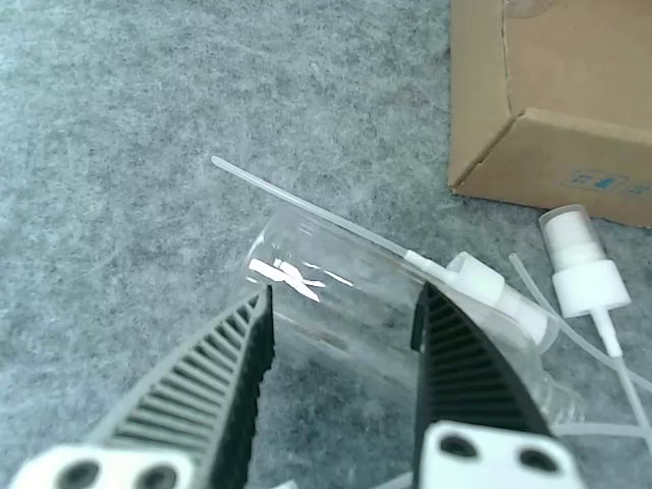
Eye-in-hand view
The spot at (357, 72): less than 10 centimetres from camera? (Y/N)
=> N.
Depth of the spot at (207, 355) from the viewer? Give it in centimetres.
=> 10.0 centimetres.
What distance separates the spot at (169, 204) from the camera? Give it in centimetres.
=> 19.1 centimetres.
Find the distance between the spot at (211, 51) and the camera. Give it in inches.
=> 9.1 inches.
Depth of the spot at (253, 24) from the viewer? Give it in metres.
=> 0.242 metres.
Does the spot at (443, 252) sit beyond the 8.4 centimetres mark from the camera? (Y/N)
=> Y.
